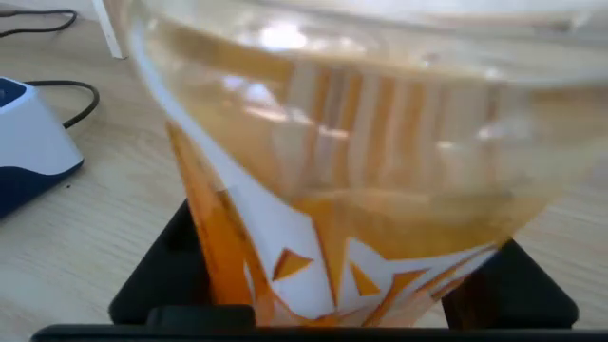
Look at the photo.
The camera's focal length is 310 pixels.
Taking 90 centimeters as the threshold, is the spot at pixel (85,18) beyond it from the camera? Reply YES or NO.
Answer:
NO
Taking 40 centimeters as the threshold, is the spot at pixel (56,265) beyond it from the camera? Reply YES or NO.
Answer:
NO
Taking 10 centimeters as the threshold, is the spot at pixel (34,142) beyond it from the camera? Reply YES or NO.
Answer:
YES
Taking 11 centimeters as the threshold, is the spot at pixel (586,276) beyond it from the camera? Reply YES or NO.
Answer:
YES
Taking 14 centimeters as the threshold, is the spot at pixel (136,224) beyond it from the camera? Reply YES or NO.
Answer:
YES
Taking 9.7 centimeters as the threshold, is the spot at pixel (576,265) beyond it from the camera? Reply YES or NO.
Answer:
YES
